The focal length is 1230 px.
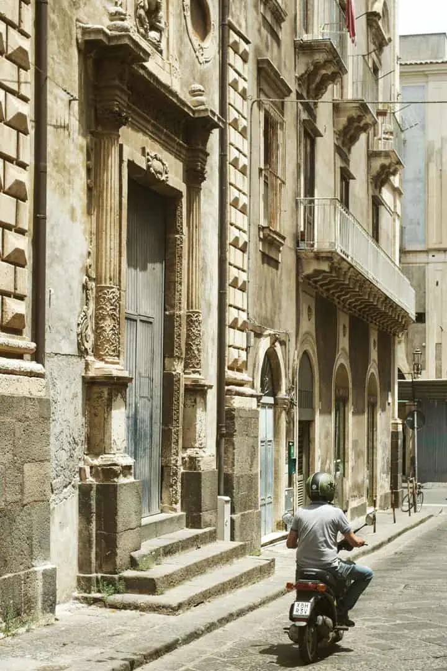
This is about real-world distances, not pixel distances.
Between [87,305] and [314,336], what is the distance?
424 inches

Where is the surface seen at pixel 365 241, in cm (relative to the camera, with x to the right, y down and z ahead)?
(268, -176, 2316)

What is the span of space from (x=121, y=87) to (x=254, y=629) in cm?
509

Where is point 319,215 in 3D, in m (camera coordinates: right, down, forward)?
(1.60, -2.00, 20.52)

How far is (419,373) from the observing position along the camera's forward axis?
39.7 m

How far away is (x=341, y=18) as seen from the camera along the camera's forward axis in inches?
875

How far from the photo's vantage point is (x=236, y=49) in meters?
16.0

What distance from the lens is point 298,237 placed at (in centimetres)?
2025

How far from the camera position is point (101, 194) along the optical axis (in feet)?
37.5

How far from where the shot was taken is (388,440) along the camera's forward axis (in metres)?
30.8

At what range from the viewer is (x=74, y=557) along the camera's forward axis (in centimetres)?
1091

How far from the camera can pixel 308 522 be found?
9266 mm

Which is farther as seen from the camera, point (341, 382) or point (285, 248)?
point (341, 382)

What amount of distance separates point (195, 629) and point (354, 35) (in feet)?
51.4

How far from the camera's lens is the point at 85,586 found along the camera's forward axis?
1096 cm

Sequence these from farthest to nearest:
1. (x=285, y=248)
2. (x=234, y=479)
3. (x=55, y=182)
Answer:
(x=285, y=248) > (x=234, y=479) > (x=55, y=182)

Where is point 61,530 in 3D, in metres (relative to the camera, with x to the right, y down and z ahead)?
(-1.40, 1.68, 10.55)

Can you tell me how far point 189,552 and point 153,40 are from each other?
543 cm

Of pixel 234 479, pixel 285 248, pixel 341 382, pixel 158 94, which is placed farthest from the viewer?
pixel 341 382

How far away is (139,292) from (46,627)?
4.54 meters

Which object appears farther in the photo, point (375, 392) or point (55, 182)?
point (375, 392)

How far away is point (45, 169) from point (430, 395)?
33.5 metres

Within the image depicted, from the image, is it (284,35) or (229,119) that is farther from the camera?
(284,35)
